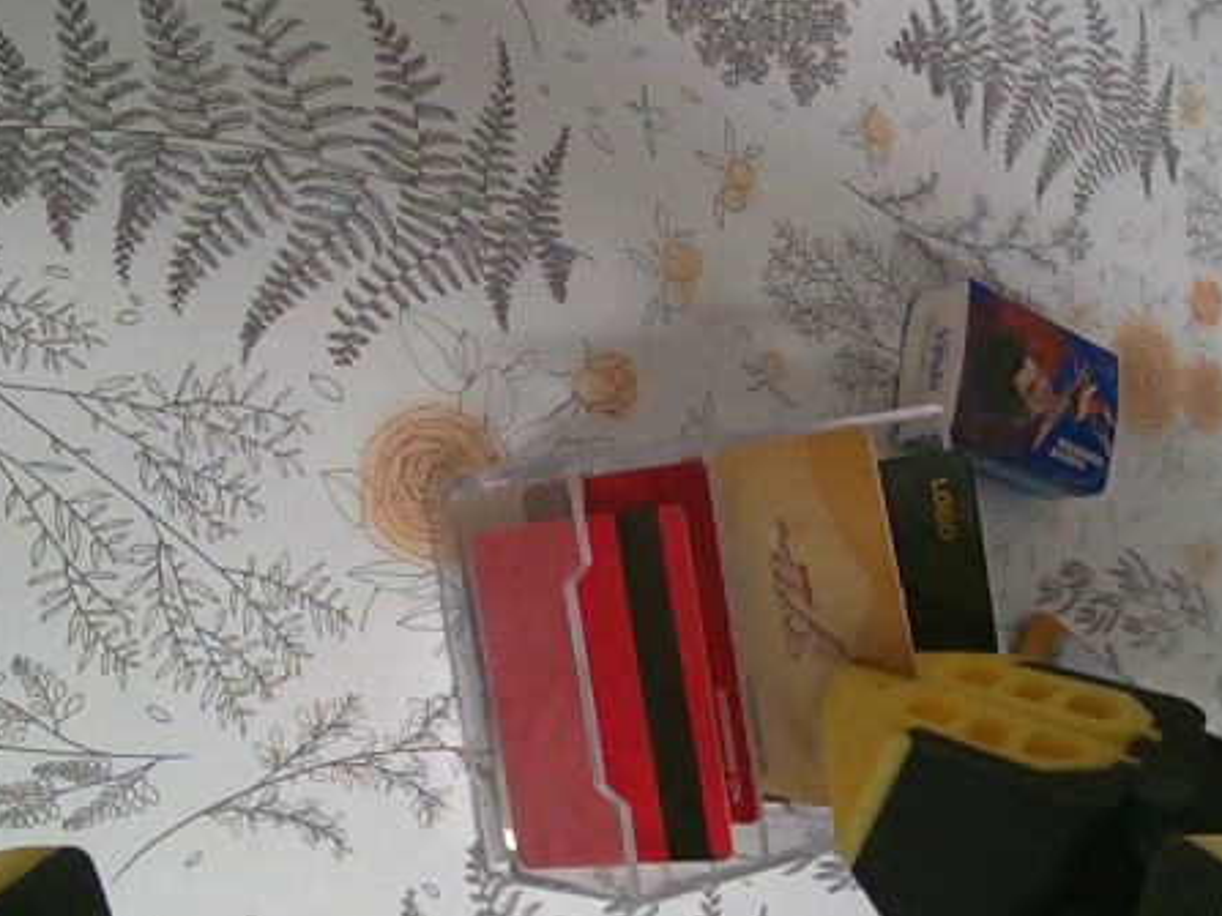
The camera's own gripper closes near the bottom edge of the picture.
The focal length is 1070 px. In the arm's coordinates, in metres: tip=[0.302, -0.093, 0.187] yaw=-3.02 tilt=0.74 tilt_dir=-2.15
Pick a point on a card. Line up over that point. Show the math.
Card: at (802, 507)
Spot straight below the gripper: (237, 714)
Offset right in the picture ≈ 0.108 m
Offset up in the picture ≈ 0.044 m
Picture right, in the arm's axes = (cos(yaw), sin(yaw)) = (cos(-3.02), sin(-3.02)) = (-0.993, -0.121)
Picture up, in the arm's axes = (-sin(yaw), cos(yaw)) = (0.121, -0.993)
Move = offset right × picture right + offset up × picture up = 0.108 × (-0.993, -0.121) + 0.044 × (0.121, -0.993) = (-0.102, -0.057) m
Goal = tip + move = (0.302, -0.093) + (-0.102, -0.057) = (0.200, -0.150) m
Length of the move = √((-0.102)² + (-0.057)²) = 0.117 m
Lined up before the move (within 0.02 m)? 0.117 ≥ 0.02, so no
